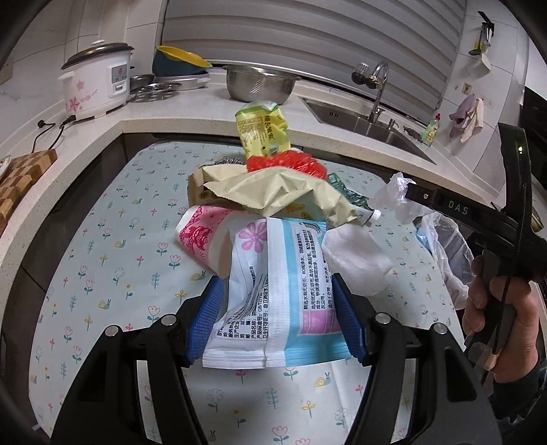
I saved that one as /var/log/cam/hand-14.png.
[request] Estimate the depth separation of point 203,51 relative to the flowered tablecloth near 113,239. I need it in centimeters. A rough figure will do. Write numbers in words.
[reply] forty-eight centimetres
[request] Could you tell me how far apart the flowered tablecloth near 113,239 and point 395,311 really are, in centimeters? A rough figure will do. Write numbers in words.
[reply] forty-three centimetres
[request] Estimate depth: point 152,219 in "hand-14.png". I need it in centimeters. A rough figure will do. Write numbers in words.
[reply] twenty-nine centimetres
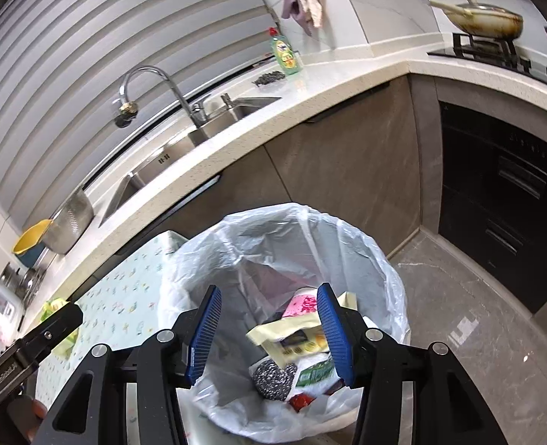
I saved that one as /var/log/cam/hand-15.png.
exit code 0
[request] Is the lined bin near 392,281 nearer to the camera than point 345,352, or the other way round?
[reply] point 345,352
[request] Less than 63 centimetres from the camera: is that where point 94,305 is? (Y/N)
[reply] Y
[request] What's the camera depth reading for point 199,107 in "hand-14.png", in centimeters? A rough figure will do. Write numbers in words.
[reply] fifty-one centimetres
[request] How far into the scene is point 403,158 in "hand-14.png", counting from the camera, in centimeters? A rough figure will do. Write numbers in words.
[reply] fifty-six centimetres
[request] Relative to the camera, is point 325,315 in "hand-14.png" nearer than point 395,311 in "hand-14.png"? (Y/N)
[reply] Y
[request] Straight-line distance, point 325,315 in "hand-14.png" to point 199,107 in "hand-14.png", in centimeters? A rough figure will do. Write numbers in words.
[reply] sixty-one centimetres
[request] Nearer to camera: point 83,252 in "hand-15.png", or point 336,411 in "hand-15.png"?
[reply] point 336,411 in "hand-15.png"
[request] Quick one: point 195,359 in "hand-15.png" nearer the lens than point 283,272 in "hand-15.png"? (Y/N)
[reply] Y
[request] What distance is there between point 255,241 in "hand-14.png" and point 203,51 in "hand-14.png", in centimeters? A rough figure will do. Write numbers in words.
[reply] one hundred eight centimetres
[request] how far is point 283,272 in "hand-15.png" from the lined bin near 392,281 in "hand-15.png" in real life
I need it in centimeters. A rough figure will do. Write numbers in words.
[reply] nineteen centimetres
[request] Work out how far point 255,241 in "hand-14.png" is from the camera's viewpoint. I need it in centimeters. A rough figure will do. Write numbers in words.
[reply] thirteen centimetres
